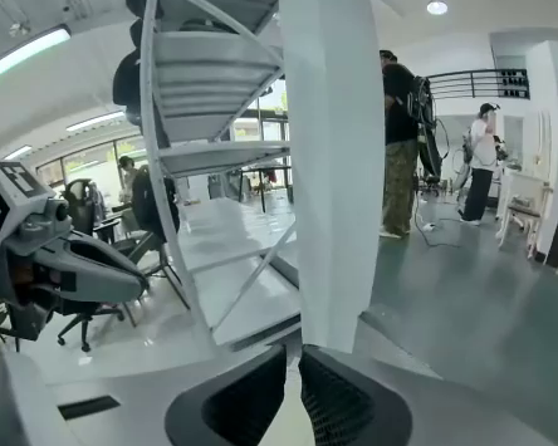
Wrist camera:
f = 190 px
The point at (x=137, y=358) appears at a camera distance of 869 mm.
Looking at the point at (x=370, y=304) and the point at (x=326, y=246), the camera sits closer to the point at (x=326, y=246).
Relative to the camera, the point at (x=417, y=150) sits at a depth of 1338 mm.
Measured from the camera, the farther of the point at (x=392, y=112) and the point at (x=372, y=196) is the point at (x=392, y=112).
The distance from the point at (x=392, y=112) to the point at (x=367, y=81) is 1086 mm.
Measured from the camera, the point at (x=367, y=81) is 481 mm away.
